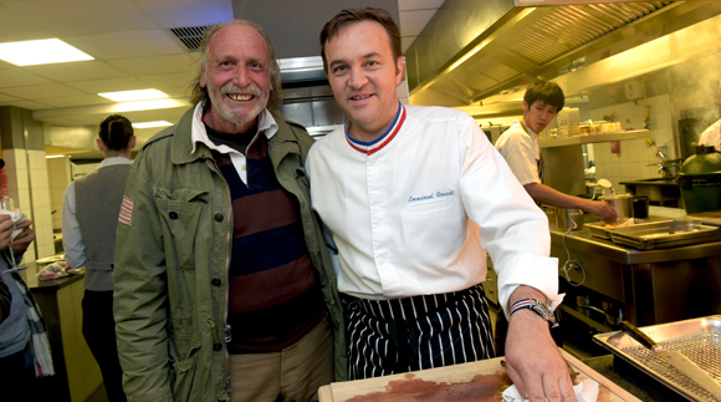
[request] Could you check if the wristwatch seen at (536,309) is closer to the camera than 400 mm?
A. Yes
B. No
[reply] B
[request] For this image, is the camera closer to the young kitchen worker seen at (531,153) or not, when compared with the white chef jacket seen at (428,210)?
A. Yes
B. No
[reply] B
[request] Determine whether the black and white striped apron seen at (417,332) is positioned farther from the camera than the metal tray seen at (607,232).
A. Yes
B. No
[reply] B
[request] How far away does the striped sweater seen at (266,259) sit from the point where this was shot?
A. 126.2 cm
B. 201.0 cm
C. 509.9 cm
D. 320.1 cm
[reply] A
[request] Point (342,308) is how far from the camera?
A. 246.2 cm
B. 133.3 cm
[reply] B
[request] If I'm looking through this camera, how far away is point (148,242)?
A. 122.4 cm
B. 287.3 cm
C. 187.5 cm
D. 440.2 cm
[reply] A
